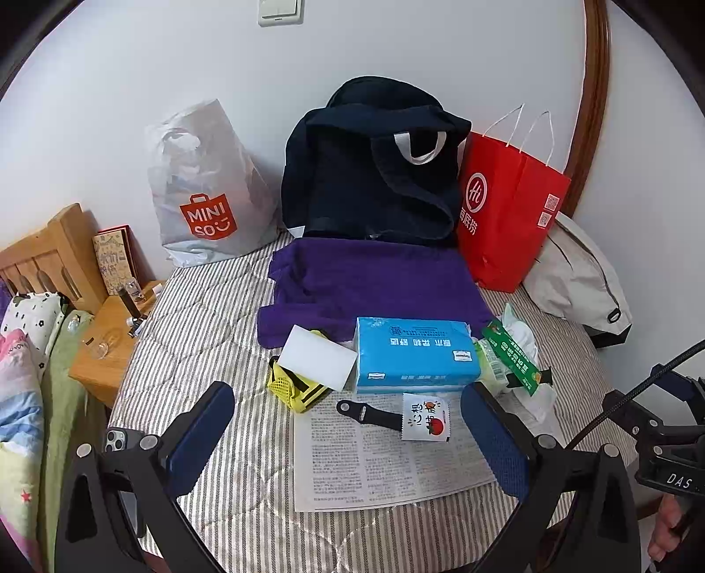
In terms of width, is the white foam block at 309,355 smaller than 10 cm? (Y/N) -> Y
Along the camera's axes, how far is it from the white foam block at 309,355 to the purple towel at 329,281 in each of left/right, up/down and forward/back? -> 1.1 cm to the right, then 9.6 cm up, then 16.1 cm forward
